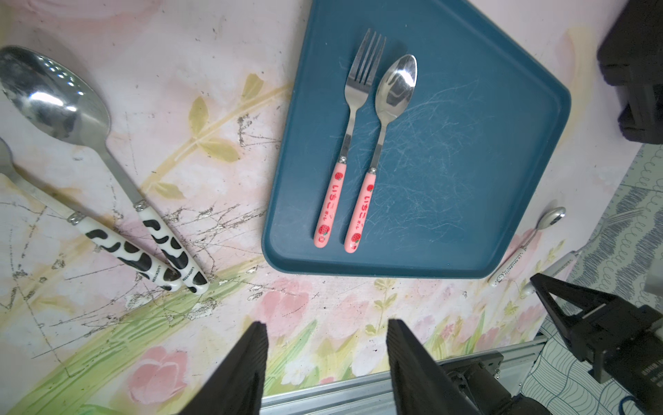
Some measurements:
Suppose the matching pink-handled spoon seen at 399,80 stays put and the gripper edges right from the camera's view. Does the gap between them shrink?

Yes.

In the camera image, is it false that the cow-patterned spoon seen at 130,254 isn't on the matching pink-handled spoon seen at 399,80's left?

Yes.

